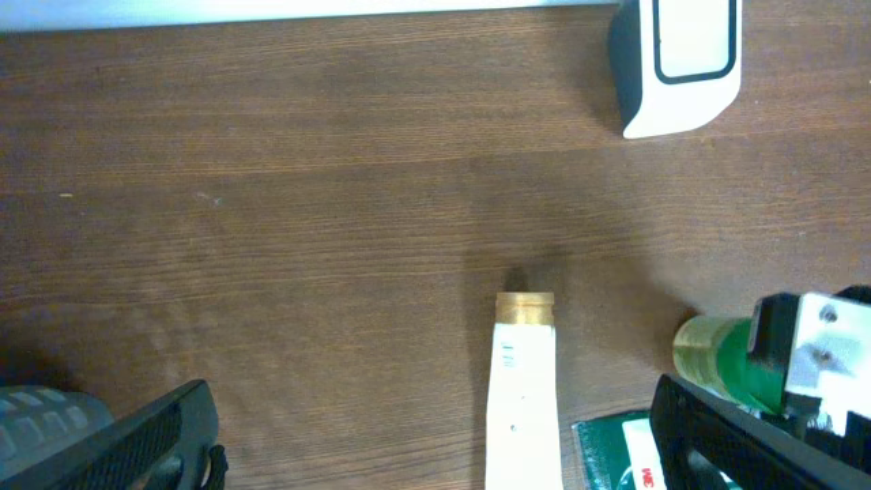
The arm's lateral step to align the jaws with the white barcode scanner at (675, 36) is 19.4 cm right.
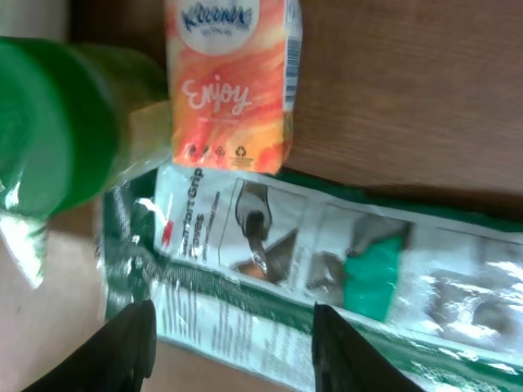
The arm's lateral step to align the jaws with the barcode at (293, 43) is 2.9 cm right.
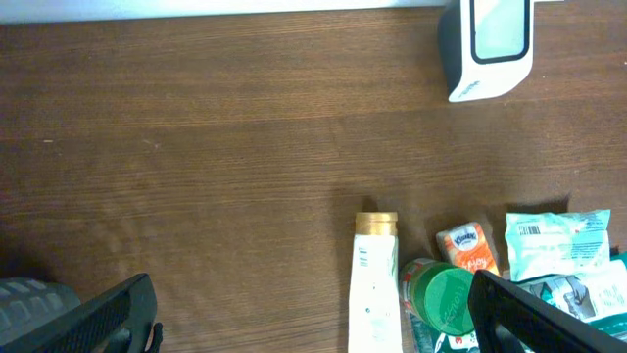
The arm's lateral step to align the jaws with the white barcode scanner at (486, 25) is 19.5 cm right.
